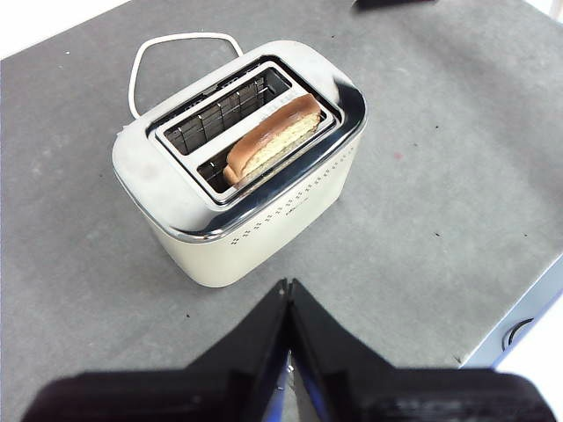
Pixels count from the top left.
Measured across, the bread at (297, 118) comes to 3.1 cm.
